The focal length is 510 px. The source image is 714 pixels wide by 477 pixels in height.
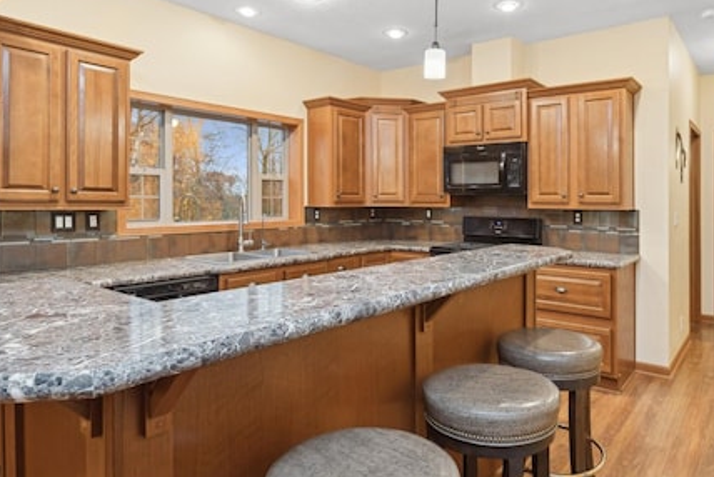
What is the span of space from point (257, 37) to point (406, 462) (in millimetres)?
3878

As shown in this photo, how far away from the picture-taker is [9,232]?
9.98 ft

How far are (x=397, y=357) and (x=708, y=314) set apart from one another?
4.99 metres

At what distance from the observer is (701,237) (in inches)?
198

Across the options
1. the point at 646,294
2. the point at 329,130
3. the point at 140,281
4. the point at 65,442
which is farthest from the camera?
the point at 329,130

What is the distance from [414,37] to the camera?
4230 mm

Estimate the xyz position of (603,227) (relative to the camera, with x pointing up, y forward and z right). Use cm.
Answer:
(9, 387, 200)

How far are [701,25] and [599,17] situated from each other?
2.84 feet

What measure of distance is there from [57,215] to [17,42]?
0.97m

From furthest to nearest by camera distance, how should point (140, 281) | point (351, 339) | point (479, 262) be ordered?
point (140, 281), point (479, 262), point (351, 339)

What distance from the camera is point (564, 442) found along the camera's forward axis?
2726mm

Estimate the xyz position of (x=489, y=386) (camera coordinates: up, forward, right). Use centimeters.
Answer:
(-46, 156, 42)

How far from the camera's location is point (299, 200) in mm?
4692

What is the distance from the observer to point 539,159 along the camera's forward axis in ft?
12.6

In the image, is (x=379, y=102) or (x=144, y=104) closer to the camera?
(x=144, y=104)

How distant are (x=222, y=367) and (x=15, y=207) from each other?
218cm

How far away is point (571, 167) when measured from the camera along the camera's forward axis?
3.69 meters

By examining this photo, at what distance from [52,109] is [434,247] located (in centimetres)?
284

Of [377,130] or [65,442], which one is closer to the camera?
[65,442]

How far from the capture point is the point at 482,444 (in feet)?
4.73

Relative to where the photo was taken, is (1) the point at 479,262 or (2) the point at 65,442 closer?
(2) the point at 65,442

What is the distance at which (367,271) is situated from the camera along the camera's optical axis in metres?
1.71

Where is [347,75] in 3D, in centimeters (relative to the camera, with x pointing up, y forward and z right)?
(166, 509, -8)
